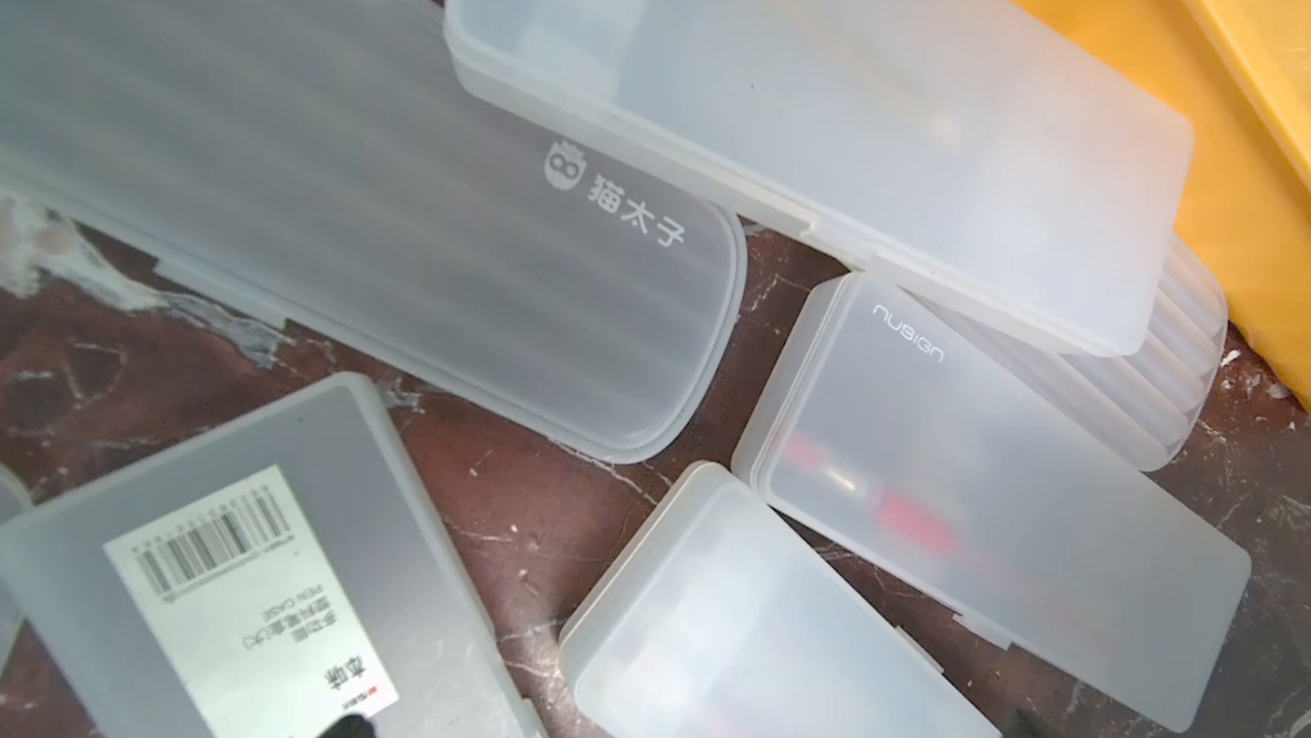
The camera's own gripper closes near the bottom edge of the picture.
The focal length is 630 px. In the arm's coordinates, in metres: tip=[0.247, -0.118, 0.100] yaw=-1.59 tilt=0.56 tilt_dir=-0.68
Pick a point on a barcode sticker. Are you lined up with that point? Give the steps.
Barcode sticker: at (229, 577)
Where the gripper would land: (573, 559)
Gap right in the picture ≈ -0.075 m
Gap up in the picture ≈ 0.012 m, after correcting for the viewing angle (in raw pixels, the point is below the landing spot)
Picture right, in the arm's axes = (cos(yaw), sin(yaw)) = (cos(-1.59), sin(-1.59)) = (-0.019, -1.000)
Picture up, in the arm's axes = (-sin(yaw), cos(yaw)) = (1.000, -0.019)
Move = gap right × picture right + gap up × picture up = -0.075 × (-0.019, -1.000) + 0.012 × (1.000, -0.019) = (0.013, 0.075) m
New position = tip + move = (0.247, -0.118) + (0.013, 0.075) = (0.260, -0.043) m
Length of the move = √(0.013² + 0.075²) = 0.076 m
Lined up (within 0.02 m)? 0.076 ≥ 0.02, so no
